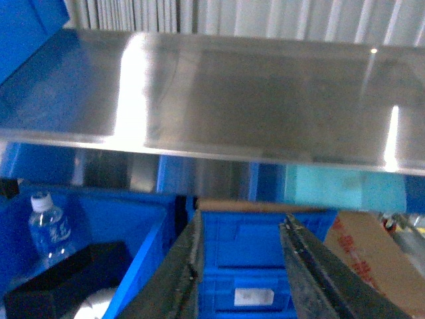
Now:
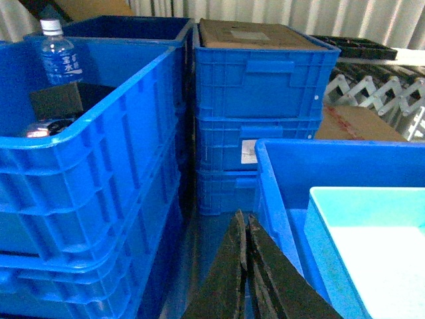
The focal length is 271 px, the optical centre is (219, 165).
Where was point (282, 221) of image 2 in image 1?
out of view
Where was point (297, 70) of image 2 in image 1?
hidden
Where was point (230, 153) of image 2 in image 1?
[223, 298]
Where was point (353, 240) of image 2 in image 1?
out of view
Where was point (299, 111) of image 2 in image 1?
hidden
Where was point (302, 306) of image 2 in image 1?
on the gripper
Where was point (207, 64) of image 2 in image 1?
hidden
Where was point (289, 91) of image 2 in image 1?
hidden
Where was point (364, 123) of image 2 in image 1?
[367, 238]
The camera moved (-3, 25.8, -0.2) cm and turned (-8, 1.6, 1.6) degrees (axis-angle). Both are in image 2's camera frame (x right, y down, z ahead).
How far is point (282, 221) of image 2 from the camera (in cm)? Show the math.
In image 1: out of view, so can't triangulate
Depth ≈ 33.5 cm
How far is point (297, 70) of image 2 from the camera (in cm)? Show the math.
In image 1: hidden, so can't triangulate
Depth ≈ 59.3 cm
